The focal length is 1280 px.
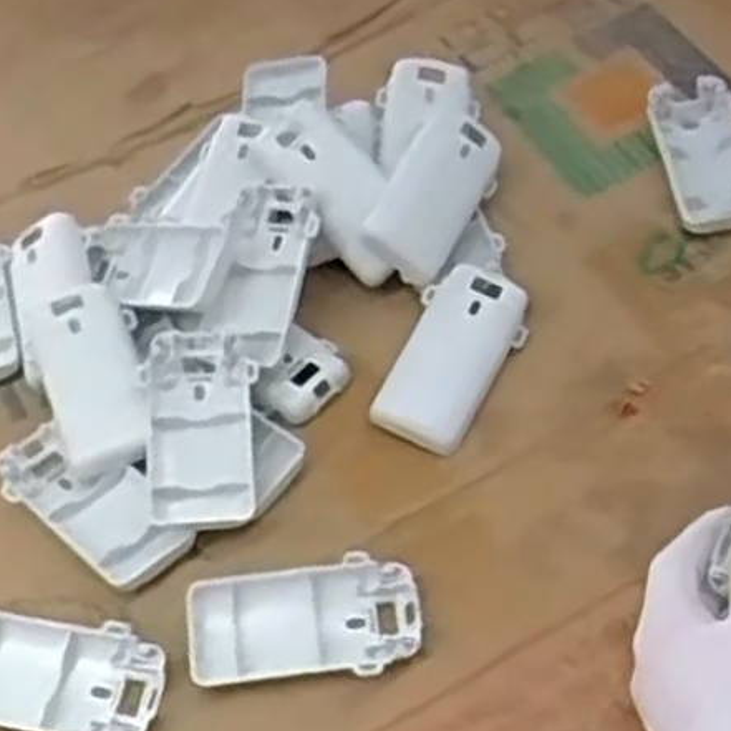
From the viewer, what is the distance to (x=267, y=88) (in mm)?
661

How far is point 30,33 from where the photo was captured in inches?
30.66

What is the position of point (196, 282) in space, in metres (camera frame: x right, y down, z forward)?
(-0.077, -0.038, 0.596)

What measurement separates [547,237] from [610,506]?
0.488ft

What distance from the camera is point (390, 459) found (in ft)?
1.91

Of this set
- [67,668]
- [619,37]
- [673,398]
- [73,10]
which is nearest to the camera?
[67,668]

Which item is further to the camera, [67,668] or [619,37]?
[619,37]

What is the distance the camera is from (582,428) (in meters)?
0.58

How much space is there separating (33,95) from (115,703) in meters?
0.38

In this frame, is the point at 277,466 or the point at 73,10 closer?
the point at 277,466

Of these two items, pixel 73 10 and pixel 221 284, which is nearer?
pixel 221 284

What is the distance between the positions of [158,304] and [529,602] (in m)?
0.22

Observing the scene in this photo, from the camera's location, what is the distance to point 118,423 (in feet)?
1.89

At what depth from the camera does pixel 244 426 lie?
1.858 feet

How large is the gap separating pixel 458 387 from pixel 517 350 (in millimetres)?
41

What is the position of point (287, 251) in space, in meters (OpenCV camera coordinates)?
(-0.036, -0.054, 0.610)

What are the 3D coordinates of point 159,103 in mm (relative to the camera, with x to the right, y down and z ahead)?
(-113, -145, 725)

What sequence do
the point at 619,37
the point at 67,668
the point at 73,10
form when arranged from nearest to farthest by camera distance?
the point at 67,668 < the point at 619,37 < the point at 73,10

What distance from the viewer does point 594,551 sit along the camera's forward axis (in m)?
0.55

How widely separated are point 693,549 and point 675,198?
0.20 meters

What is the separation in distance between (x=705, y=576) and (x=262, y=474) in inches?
7.81

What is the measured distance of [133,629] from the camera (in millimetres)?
529

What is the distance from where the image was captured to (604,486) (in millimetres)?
563
